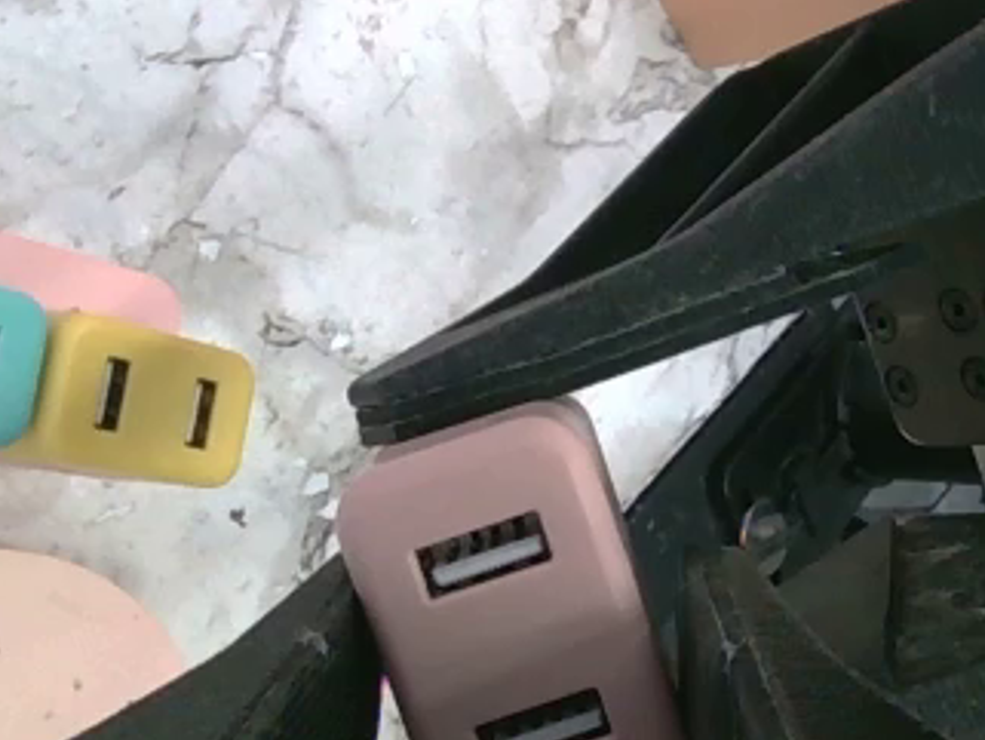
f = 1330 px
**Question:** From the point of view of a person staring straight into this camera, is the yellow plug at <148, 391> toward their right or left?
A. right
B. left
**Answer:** A

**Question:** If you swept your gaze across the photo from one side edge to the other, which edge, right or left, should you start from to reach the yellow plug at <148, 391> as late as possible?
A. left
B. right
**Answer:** B

